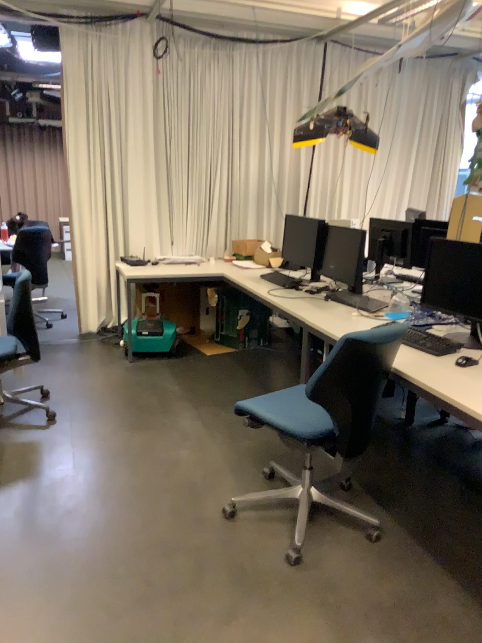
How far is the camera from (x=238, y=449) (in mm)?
3010

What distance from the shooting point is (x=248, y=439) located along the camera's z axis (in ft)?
10.3

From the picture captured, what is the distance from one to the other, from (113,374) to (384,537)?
2.46m

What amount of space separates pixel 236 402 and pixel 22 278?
146 cm

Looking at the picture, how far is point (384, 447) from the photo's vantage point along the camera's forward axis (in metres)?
3.06

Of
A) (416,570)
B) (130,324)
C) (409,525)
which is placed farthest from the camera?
(130,324)

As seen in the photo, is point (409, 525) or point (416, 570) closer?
point (416, 570)

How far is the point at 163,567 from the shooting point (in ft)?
6.76

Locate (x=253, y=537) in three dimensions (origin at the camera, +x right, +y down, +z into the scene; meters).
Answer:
(0.05, 0.92, 2.25)

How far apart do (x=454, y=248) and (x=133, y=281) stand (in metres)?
2.90

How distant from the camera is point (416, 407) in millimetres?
3504

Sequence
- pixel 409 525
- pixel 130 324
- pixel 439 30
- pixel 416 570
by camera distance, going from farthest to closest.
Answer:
pixel 130 324 → pixel 439 30 → pixel 409 525 → pixel 416 570

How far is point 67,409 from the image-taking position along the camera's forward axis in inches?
134

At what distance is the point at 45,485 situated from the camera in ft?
8.48

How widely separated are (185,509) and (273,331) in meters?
2.52

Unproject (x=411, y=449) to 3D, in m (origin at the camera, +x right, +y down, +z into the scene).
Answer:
(0.97, 0.74, 3.04)

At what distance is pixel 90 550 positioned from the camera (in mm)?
2145

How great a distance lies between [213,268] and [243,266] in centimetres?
32

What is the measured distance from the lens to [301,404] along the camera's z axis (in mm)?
2449

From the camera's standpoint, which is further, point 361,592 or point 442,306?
point 442,306

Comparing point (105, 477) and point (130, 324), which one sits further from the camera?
point (130, 324)

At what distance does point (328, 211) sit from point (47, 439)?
3.24 metres

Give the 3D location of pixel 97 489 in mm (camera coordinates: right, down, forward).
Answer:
(-693, 818, 2555)
